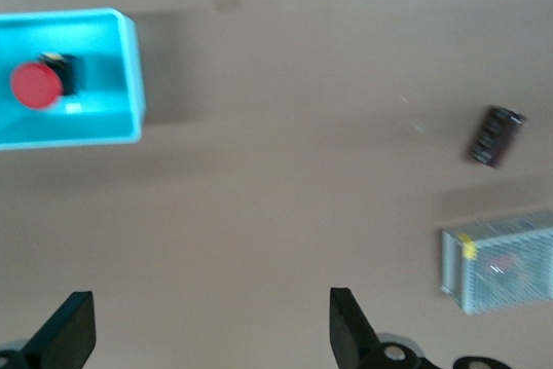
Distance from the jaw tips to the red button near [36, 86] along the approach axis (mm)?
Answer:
156mm
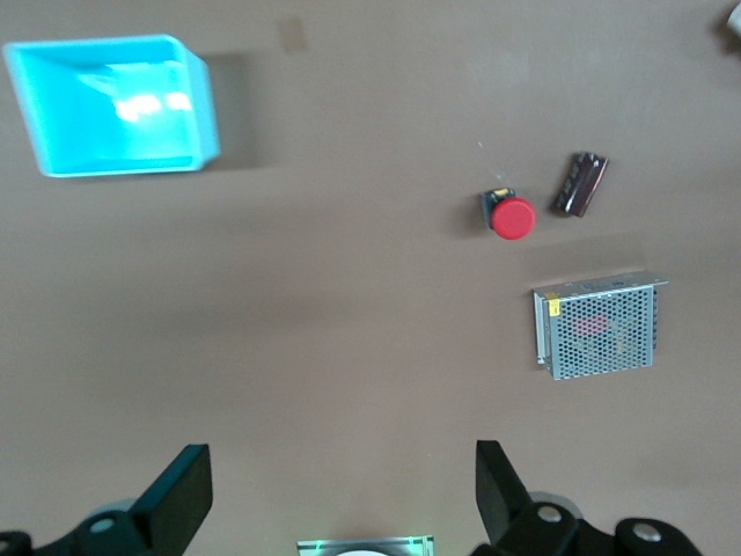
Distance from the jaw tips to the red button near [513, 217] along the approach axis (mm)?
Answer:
249mm
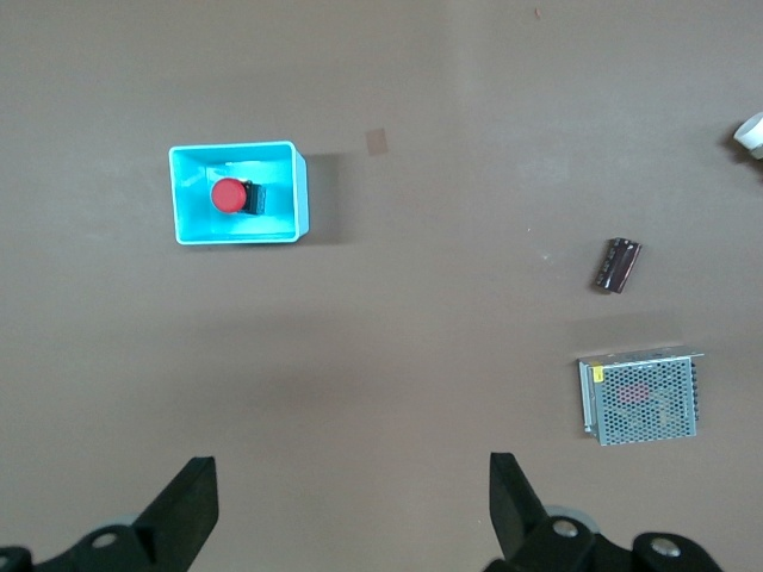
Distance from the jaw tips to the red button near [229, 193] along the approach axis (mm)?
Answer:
348mm
